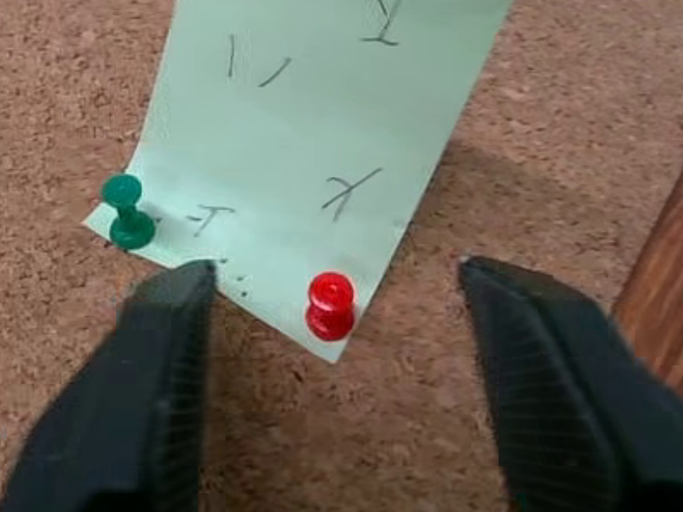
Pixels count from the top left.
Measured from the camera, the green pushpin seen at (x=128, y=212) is 10.8 cm away.
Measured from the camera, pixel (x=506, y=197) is 13.2 cm away.
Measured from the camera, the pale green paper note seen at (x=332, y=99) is 11.2 cm away.
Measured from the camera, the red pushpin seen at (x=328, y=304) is 10.2 cm away.
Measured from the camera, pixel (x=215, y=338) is 10.8 cm away.
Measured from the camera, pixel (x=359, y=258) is 11.9 cm away.
